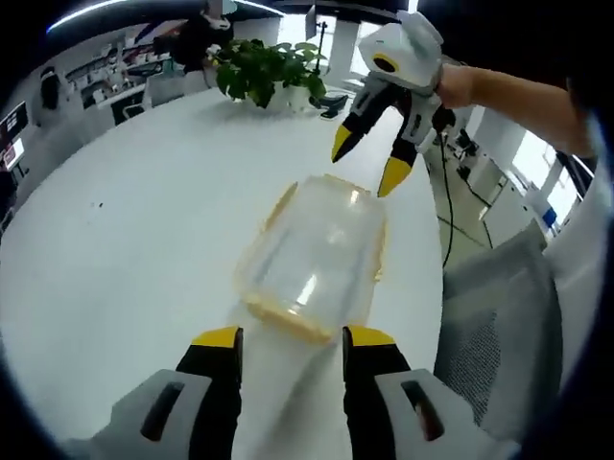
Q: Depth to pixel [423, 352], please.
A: About 18.7 cm
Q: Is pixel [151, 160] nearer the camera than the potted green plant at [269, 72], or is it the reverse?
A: Pixel [151, 160]
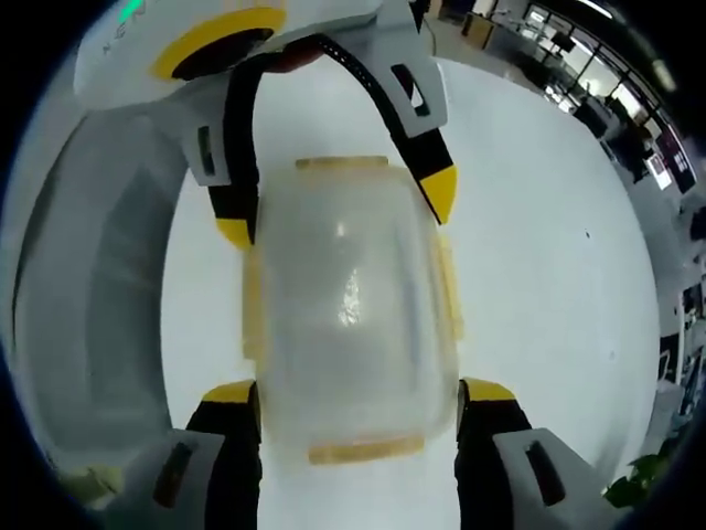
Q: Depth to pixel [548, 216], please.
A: About 23.8 cm
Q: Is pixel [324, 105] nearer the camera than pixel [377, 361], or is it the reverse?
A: Pixel [377, 361]
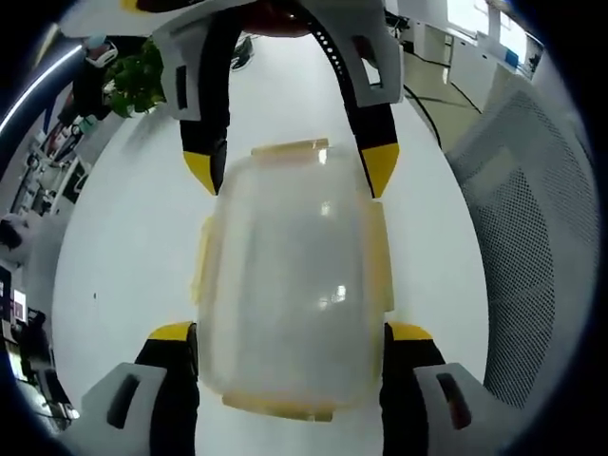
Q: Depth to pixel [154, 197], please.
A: About 28.1 cm
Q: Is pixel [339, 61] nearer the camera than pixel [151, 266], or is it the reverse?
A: Pixel [339, 61]
